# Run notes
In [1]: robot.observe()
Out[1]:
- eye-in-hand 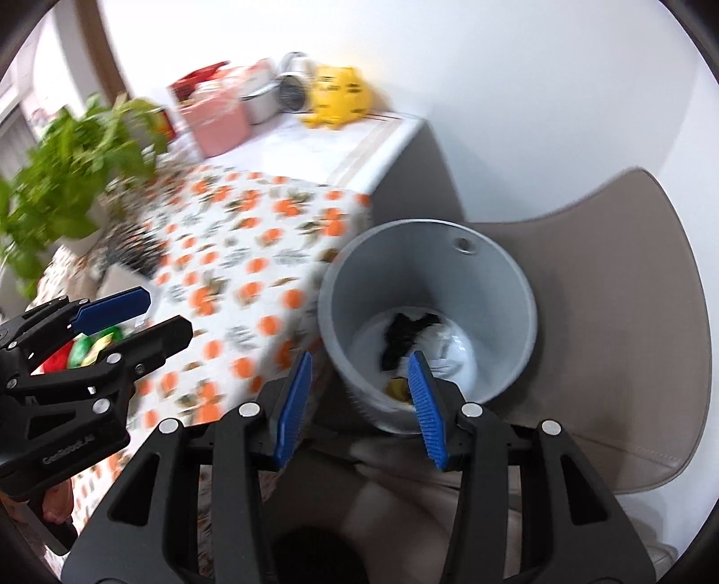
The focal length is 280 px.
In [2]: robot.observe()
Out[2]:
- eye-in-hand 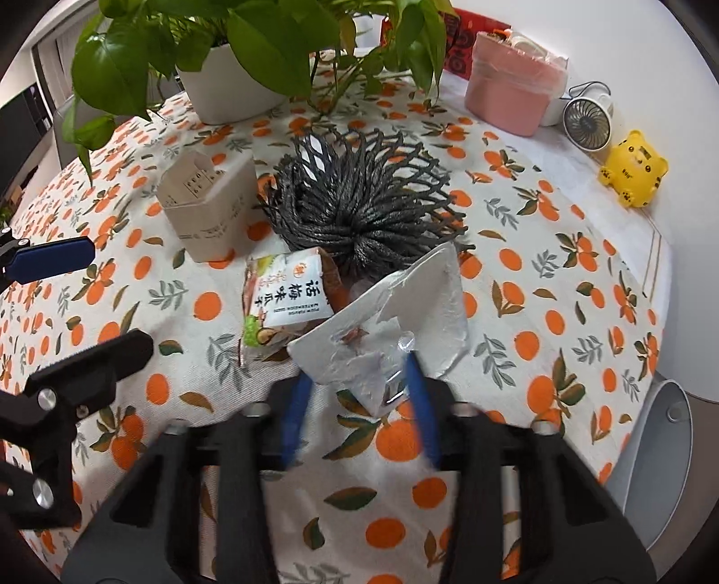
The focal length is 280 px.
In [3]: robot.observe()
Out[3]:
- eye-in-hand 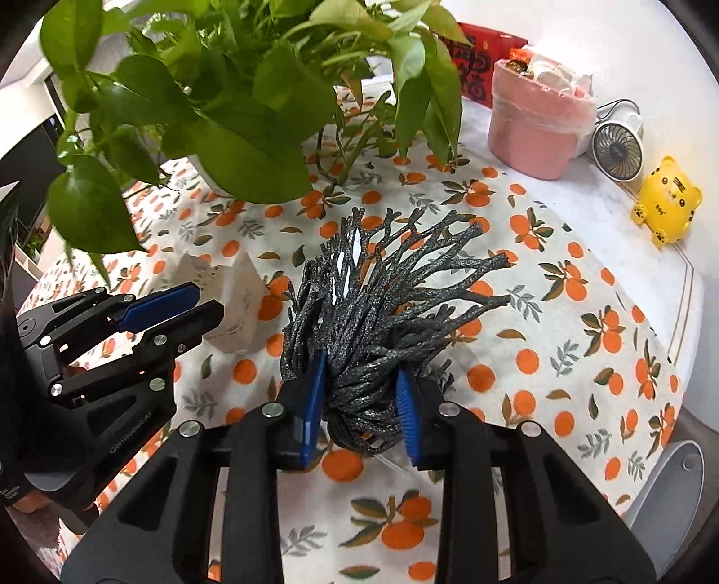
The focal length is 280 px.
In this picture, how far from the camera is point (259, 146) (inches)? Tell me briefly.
Its depth is about 5.6 inches.

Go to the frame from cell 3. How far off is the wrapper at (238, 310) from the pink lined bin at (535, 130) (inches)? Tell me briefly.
They're about 14.0 inches apart.

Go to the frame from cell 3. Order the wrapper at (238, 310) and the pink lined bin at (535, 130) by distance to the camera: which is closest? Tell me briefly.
The wrapper is closer to the camera.

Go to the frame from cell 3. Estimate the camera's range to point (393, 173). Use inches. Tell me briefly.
It's about 11.6 inches away.

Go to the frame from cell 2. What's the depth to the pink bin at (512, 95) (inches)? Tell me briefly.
It's roughly 10.0 inches from the lens.

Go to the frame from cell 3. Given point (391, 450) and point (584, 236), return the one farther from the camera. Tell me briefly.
It's point (584, 236).

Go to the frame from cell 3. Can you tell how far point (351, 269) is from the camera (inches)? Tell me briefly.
Looks like 5.8 inches.

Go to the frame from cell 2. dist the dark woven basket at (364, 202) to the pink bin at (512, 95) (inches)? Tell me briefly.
About 12.2 inches apart.

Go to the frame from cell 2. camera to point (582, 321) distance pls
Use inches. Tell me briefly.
Roughly 6.6 inches from the viewpoint.

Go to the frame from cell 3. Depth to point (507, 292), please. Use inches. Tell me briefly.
Roughly 8.1 inches from the viewpoint.

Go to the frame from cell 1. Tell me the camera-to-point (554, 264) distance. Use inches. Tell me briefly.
Estimated at 13.4 inches.

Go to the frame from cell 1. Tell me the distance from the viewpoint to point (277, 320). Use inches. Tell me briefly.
Maybe 10.2 inches.

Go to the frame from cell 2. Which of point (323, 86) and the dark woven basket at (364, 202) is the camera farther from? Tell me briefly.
The more distant is point (323, 86).

